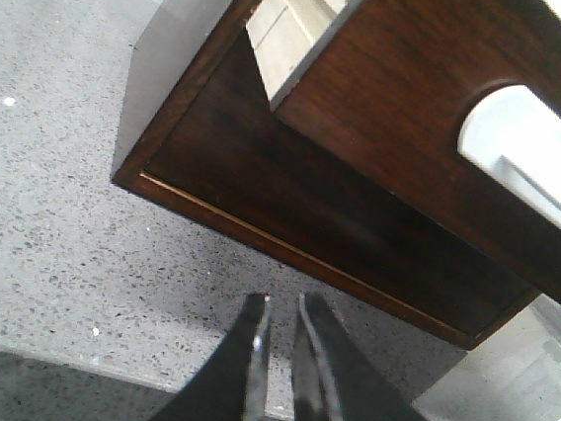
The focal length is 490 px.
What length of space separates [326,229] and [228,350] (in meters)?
0.249

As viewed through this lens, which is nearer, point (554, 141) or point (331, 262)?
point (554, 141)

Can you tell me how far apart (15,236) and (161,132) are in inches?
3.62

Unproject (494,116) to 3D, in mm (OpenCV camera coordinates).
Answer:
(73, -32, 164)

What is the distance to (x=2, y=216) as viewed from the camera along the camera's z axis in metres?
0.217

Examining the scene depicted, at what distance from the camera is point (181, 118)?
268mm

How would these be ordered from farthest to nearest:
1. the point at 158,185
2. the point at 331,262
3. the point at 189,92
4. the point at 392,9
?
the point at 331,262, the point at 158,185, the point at 189,92, the point at 392,9

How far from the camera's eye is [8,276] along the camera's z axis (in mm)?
198

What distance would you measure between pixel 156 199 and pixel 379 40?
0.607ft

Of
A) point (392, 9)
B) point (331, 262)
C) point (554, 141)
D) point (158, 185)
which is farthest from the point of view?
point (331, 262)

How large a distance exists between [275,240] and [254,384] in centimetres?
25.2

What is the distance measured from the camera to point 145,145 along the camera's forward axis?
0.274 meters

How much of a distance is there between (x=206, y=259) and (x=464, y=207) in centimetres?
15.6

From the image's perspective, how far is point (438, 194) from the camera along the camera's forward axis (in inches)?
7.29

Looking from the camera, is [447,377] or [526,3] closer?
[526,3]

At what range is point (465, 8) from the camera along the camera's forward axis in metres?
0.146

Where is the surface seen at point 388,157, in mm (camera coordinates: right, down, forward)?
(39, -19, 172)

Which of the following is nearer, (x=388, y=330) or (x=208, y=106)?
(x=208, y=106)

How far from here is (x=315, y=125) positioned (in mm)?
161

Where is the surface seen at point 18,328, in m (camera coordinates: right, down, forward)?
(-0.096, 0.043, 0.184)

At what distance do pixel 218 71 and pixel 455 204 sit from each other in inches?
5.48

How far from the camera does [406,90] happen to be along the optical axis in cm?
15.9

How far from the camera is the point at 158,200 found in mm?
294
